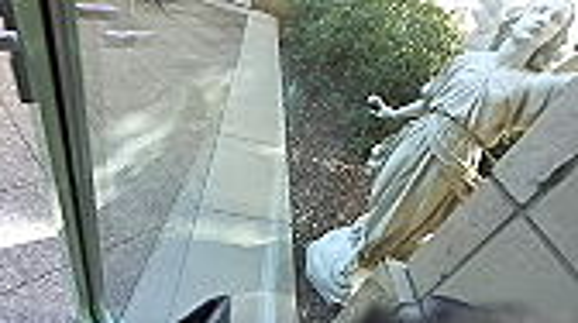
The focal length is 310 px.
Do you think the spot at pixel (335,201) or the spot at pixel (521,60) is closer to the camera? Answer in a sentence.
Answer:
Looking at the spot at pixel (335,201) and the spot at pixel (521,60), the camera sits closer to the spot at pixel (521,60).
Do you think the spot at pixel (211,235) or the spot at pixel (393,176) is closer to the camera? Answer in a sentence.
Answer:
Looking at the spot at pixel (211,235) and the spot at pixel (393,176), the camera sits closer to the spot at pixel (393,176).
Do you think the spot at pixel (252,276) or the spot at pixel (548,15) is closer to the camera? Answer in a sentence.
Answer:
Looking at the spot at pixel (252,276) and the spot at pixel (548,15), the camera sits closer to the spot at pixel (548,15).
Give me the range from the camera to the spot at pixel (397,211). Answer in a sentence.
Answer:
From the viewpoint of this photo, the spot at pixel (397,211) is 110.8 cm away.
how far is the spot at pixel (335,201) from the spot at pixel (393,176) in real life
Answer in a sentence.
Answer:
The real-world distance between the spot at pixel (393,176) and the spot at pixel (335,201) is approximately 102.3 cm.
